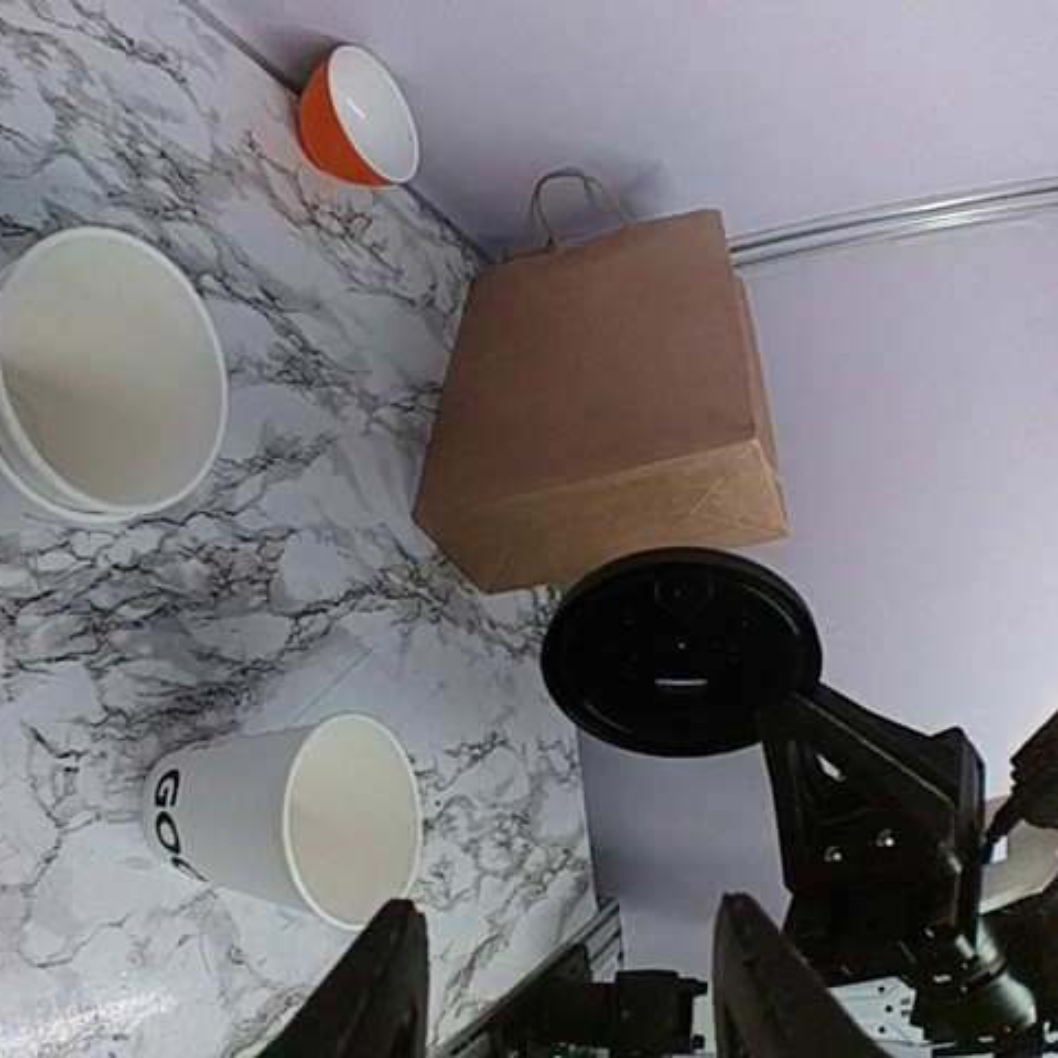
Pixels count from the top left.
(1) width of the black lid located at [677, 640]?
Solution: 3.5 inches
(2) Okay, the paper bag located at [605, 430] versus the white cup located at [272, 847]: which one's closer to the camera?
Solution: the white cup
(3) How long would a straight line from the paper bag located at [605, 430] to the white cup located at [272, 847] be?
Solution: 14.3 inches
